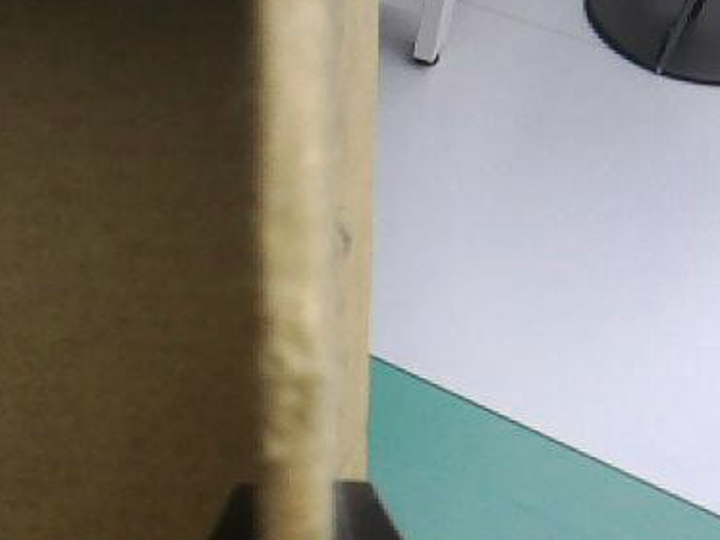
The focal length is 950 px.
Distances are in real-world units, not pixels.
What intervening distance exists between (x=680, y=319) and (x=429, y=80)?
762 mm

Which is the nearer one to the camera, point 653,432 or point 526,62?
point 653,432

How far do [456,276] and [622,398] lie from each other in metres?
0.354

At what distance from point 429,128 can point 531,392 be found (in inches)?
26.53

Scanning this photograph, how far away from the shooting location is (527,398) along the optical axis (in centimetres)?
157.1

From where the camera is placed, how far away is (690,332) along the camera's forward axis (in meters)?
1.694

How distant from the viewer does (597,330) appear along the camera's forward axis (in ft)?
5.511

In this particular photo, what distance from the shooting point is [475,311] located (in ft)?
5.526

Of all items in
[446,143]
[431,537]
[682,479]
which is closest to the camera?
[431,537]

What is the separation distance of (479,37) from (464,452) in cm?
177.3

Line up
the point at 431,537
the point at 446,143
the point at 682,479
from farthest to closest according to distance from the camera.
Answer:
1. the point at 446,143
2. the point at 682,479
3. the point at 431,537

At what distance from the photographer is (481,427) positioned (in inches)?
23.69

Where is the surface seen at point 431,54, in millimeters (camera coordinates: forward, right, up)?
(2158, 157, 478)

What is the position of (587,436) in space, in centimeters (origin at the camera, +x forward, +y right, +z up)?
(153.1, 35.8, -26.4)

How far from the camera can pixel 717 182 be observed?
1961 millimetres

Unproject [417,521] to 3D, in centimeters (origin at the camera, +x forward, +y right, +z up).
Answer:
(55.4, 3.3, -14.7)

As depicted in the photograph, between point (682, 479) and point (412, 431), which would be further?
point (682, 479)

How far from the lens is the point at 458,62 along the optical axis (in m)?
2.165

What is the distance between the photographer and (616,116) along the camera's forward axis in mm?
2075

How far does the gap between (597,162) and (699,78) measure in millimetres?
375

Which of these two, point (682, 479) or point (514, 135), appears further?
point (514, 135)

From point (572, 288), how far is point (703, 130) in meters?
0.567

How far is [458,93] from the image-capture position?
209.5 centimetres
